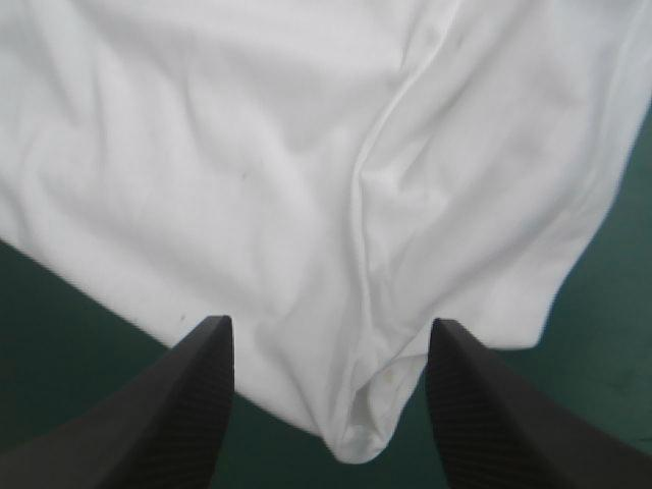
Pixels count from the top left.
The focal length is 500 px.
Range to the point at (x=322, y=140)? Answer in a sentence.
It's roughly 23.0 centimeters from the lens.
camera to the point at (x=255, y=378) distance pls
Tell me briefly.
Depth: 24.6 centimeters.
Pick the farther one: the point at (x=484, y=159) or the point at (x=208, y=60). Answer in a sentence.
That would be the point at (x=208, y=60).
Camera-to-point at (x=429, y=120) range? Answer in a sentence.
I'd say 21.1 centimeters.
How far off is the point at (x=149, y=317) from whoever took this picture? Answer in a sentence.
It's about 26.7 centimeters away.
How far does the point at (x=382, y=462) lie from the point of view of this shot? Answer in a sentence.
It's roughly 23.3 centimeters from the lens.
